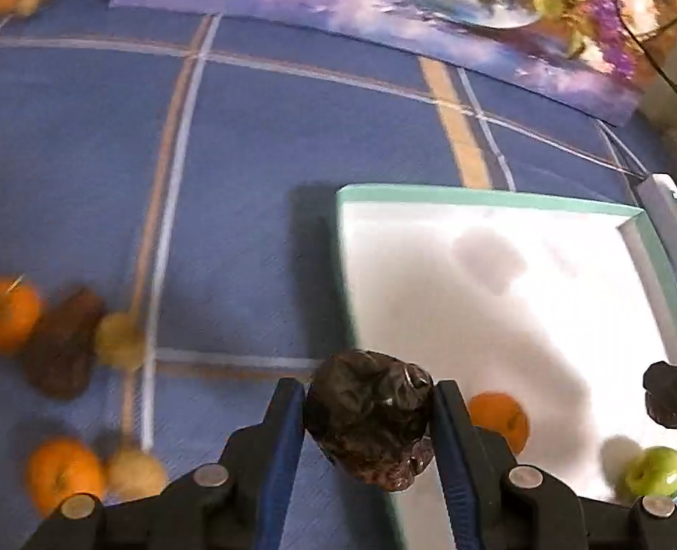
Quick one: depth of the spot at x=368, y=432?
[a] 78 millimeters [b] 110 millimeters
[b] 110 millimeters
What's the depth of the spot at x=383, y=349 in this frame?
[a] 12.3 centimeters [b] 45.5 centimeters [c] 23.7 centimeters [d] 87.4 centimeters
[c] 23.7 centimeters
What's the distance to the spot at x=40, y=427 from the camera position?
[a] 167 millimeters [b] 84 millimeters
[a] 167 millimeters
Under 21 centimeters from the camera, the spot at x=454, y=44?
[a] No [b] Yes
[a] No
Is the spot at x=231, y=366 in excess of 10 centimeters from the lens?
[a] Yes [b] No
[a] Yes
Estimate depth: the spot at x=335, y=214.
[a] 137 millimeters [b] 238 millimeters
[b] 238 millimeters
